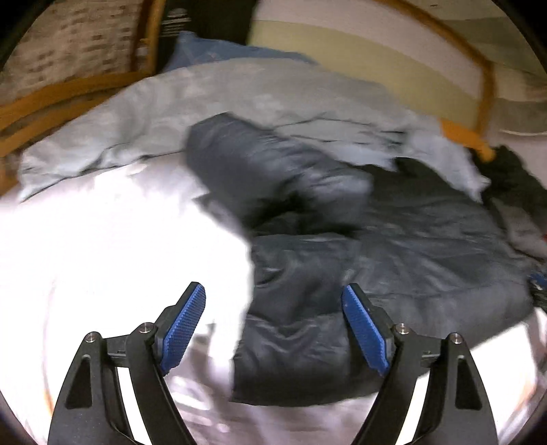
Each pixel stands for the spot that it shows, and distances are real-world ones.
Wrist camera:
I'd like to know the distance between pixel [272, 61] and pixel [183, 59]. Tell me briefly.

Around 45.8 cm, point to point.

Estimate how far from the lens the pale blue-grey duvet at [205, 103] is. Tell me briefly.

Around 47.0 cm.

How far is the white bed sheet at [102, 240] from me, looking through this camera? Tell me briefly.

18.9 cm or so.

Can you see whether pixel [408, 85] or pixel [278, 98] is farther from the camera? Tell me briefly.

That's pixel [408, 85].

